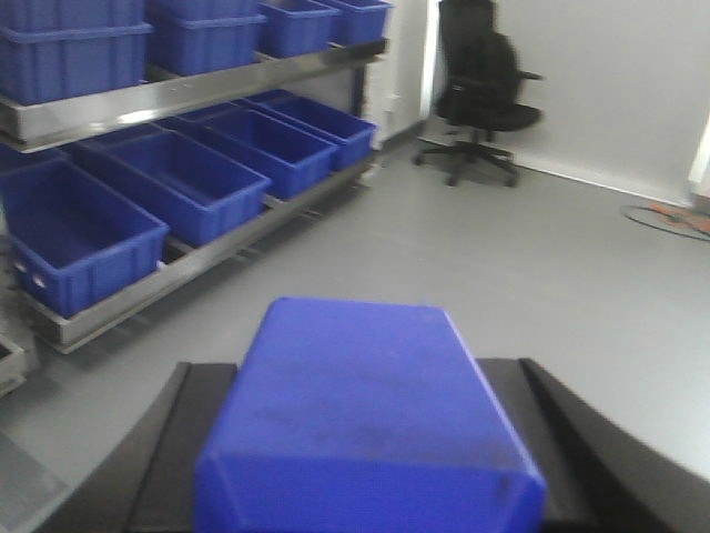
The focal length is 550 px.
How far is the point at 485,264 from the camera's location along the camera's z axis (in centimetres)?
232.9

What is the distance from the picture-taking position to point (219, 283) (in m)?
2.017

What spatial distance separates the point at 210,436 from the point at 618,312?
88.57 inches

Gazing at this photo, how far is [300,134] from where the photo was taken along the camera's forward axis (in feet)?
7.778

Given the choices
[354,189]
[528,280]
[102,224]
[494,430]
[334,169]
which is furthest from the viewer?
[354,189]

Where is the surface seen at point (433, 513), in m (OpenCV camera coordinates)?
(0.010, 0.033, 0.067)

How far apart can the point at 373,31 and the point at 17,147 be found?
5.252 ft

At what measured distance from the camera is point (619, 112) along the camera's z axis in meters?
3.168

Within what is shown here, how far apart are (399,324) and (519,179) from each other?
3418mm

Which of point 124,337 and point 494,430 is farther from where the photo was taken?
point 124,337

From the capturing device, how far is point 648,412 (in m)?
1.590

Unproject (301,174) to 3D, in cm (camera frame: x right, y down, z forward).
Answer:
(-20.3, -27.8, 210.7)

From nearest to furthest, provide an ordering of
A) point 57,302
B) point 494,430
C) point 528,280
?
point 494,430
point 57,302
point 528,280

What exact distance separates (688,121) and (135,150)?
9.333 ft

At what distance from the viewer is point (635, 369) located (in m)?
1.769

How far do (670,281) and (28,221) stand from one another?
8.000 ft

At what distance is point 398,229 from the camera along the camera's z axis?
8.430 ft

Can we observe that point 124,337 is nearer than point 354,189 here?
Yes

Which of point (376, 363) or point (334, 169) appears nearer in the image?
point (376, 363)

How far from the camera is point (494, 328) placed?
191.5 centimetres

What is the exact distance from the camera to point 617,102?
10.361 feet

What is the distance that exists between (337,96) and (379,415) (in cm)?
285.2

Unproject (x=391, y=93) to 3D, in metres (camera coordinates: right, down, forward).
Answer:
(0.218, -0.891, 3.172)
